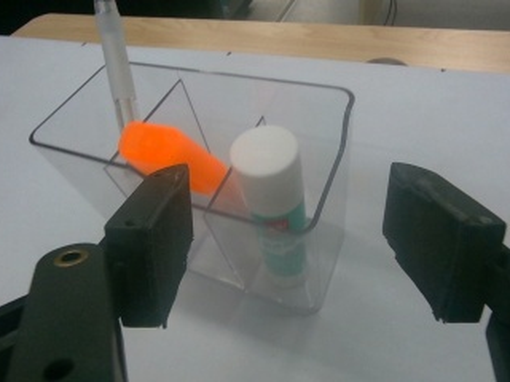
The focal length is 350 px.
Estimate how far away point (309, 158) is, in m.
0.18
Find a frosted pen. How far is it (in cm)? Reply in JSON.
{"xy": [109, 19], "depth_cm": 15.5}
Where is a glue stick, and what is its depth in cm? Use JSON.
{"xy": [265, 148], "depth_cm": 12.7}
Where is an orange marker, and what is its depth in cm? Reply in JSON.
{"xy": [155, 147], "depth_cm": 11.6}
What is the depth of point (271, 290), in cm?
17.9
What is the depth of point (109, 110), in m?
0.18
